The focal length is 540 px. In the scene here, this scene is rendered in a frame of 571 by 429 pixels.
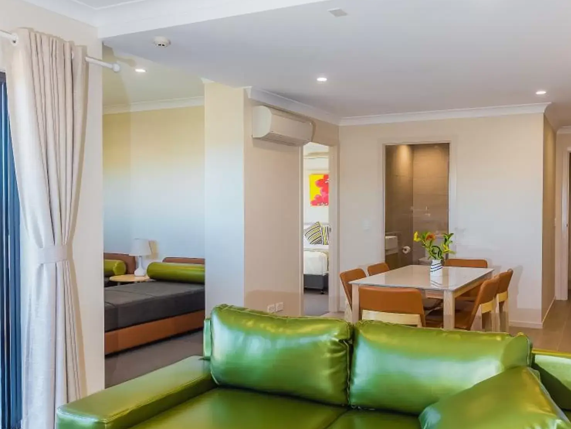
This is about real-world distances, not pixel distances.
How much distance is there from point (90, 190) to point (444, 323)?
282 centimetres

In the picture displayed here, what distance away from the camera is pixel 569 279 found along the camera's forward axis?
29.2 feet

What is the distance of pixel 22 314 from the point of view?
137 inches

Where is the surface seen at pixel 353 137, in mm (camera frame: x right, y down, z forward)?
(936, -1039, 7248)

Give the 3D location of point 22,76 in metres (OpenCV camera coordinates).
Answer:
(-1.48, -0.78, 3.27)

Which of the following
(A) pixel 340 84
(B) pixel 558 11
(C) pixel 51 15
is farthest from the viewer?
(A) pixel 340 84

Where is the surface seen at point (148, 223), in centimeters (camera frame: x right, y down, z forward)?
(-178, 12, 747)

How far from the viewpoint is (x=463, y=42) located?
3.73m

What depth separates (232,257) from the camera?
533cm

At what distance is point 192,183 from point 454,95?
3460mm

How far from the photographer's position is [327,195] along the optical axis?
371 inches

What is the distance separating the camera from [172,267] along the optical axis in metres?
6.53

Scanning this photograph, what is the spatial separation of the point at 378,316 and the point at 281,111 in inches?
103

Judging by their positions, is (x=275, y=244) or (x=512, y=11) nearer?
(x=512, y=11)

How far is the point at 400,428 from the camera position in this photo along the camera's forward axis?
2151 mm

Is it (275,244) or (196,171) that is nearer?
(275,244)

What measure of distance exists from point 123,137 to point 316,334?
19.7 ft

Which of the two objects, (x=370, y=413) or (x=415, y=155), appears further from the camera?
(x=415, y=155)

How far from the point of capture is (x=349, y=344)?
2.46 metres

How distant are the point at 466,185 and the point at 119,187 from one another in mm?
4654

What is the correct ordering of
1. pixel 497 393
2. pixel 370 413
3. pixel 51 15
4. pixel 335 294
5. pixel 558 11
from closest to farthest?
pixel 497 393, pixel 370 413, pixel 558 11, pixel 51 15, pixel 335 294

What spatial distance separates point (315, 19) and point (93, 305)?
7.85 feet

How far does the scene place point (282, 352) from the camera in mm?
2516
